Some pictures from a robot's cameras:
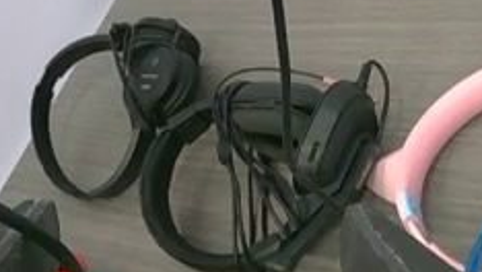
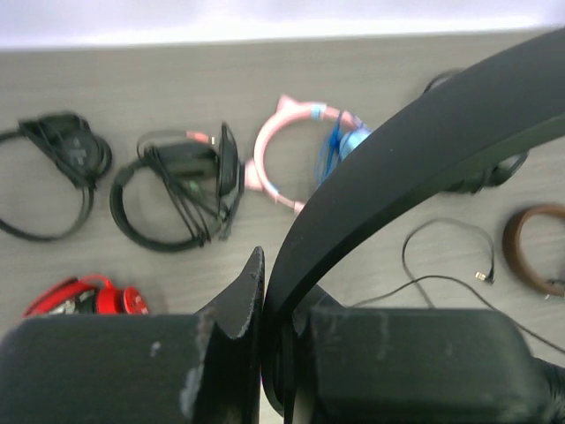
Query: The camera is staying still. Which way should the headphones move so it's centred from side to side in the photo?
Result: right
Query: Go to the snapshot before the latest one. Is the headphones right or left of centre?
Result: left
